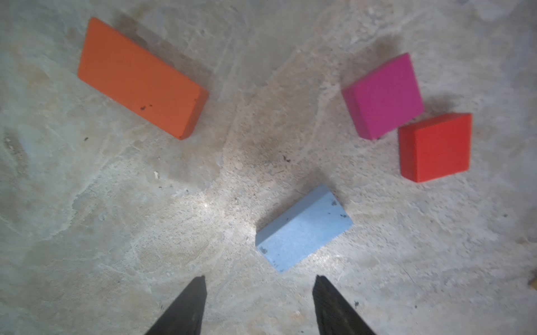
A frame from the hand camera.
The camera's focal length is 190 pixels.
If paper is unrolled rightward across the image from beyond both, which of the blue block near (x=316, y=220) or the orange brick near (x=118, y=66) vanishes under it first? the orange brick
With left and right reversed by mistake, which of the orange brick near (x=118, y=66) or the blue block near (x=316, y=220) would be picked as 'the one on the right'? the orange brick
